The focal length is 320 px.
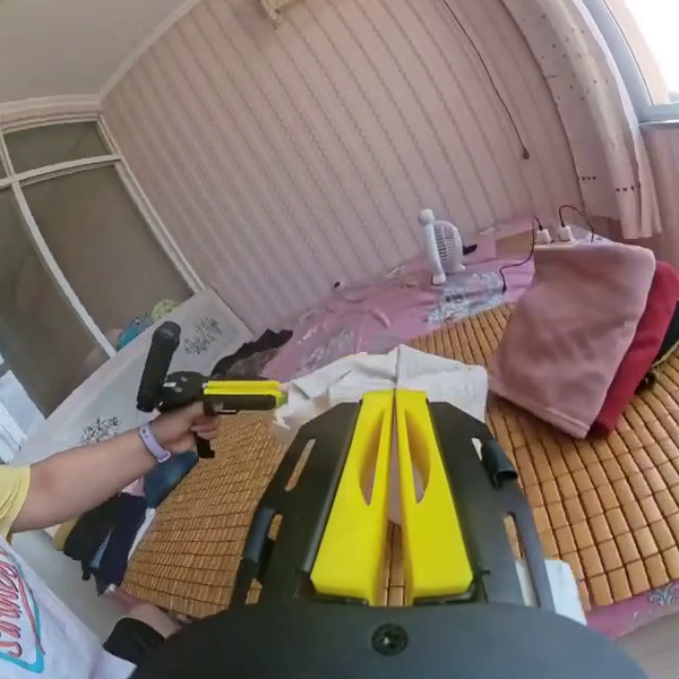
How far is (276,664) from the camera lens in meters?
0.033

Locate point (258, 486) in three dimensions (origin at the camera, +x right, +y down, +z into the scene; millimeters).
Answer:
(-208, 348, 711)

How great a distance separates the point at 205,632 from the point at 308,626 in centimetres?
2.0

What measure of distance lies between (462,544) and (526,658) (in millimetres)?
29

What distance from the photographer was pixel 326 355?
1186 mm

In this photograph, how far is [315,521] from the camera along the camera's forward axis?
2.58 inches

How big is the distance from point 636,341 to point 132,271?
7.830 feet

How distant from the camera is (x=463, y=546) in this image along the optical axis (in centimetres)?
5.4

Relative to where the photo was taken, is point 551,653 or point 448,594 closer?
point 551,653

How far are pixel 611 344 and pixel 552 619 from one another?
45.3 cm

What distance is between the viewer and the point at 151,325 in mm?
1709

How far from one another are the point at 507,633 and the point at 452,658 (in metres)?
0.011

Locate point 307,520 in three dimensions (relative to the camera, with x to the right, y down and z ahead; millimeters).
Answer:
(-9, 41, 66)

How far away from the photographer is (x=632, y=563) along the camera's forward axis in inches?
7.05

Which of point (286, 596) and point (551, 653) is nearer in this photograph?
point (551, 653)

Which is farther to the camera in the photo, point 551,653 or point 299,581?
point 299,581

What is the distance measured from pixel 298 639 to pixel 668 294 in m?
0.575

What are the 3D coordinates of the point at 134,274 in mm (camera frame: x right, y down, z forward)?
(-1341, -460, 1860)

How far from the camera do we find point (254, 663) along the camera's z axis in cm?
3.4

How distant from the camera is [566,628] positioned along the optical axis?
0.029 m

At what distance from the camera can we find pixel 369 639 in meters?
0.036
